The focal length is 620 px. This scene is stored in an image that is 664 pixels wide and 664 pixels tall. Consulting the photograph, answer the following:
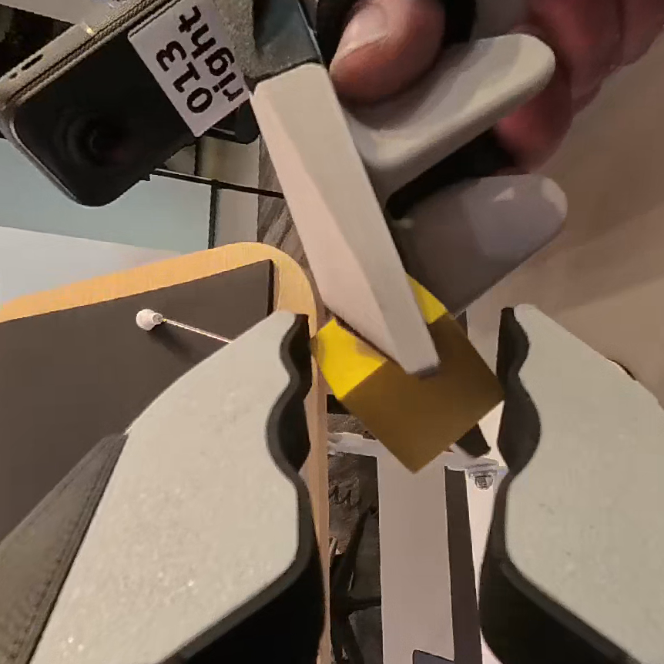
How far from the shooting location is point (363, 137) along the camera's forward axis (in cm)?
12.2

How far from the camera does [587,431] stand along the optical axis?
0.087 metres

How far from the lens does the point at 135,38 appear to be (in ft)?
0.659

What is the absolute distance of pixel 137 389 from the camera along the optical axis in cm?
31.4

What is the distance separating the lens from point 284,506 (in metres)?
0.079

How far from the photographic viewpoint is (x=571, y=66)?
160 millimetres

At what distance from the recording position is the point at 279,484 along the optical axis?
83 mm

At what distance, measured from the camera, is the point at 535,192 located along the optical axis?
0.158 meters
